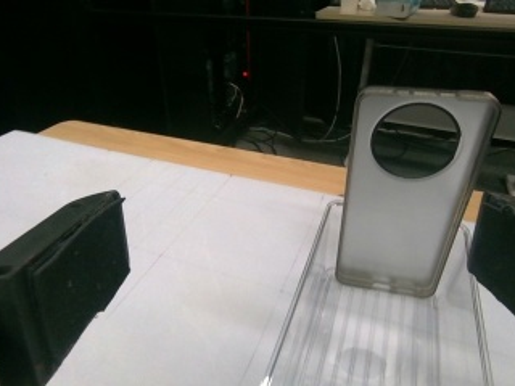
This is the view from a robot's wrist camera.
**Question:** how wide would u say the phone case at (404,208) is
[inches] Return JSON.
**Answer:** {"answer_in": 3.1}

**Question:** Compute the depth of the phone case at (404,208) in camera coordinates. [inches] Return JSON.
**Answer:** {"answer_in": 9.7}

